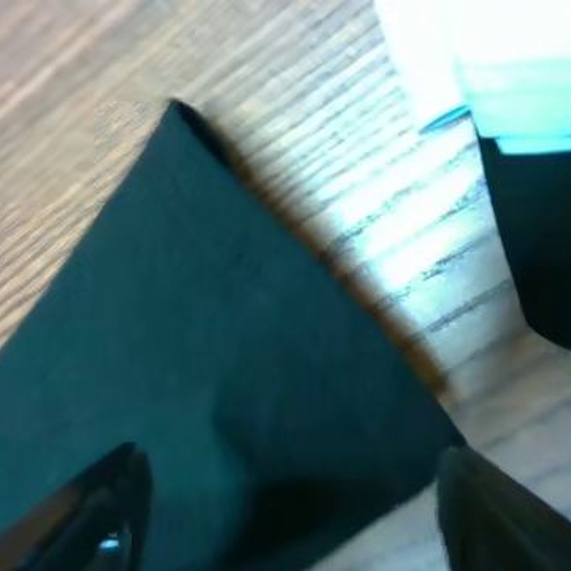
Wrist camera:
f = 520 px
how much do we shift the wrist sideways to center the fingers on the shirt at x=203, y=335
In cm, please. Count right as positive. -2.4
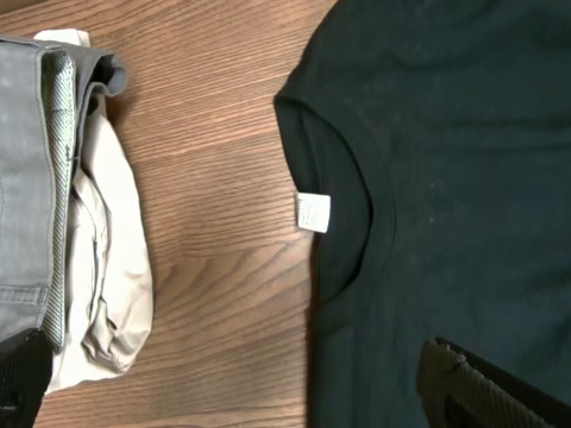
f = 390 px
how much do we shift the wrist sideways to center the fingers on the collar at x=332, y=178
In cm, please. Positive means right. 7.5
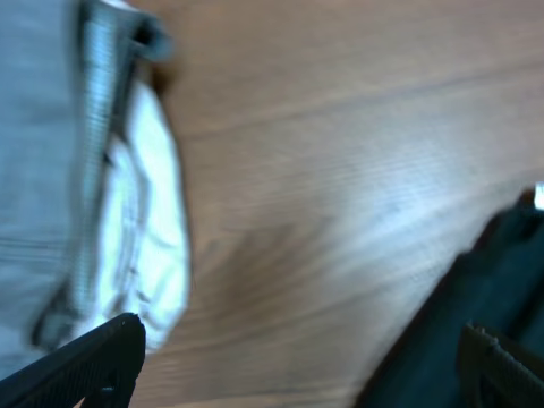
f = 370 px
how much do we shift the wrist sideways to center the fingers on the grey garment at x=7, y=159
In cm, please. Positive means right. -17.4
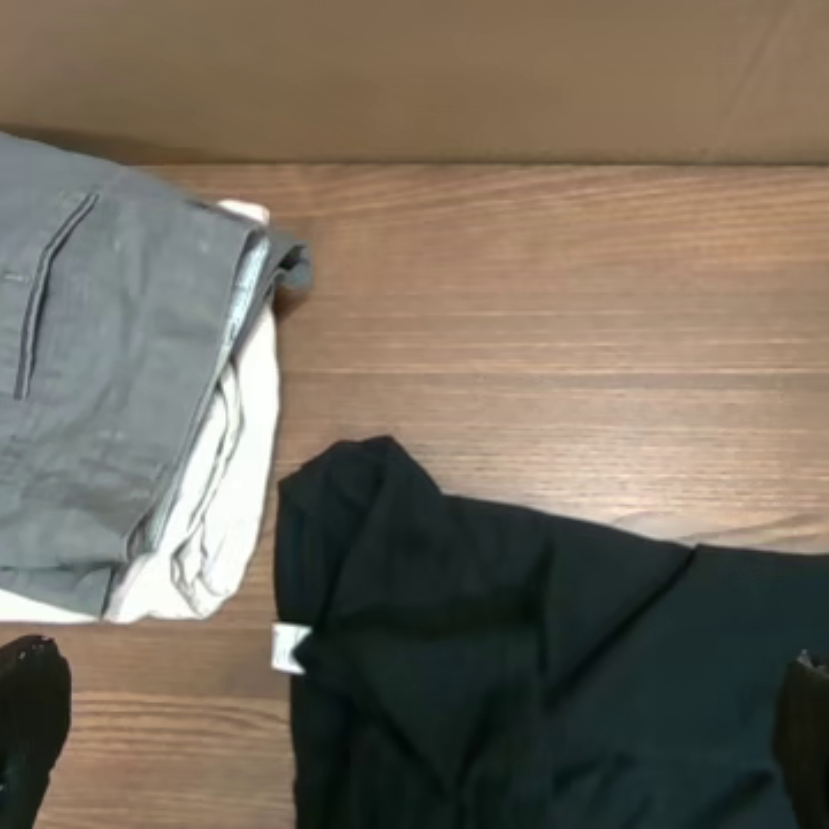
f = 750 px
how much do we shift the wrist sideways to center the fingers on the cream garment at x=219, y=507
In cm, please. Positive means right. -12.8
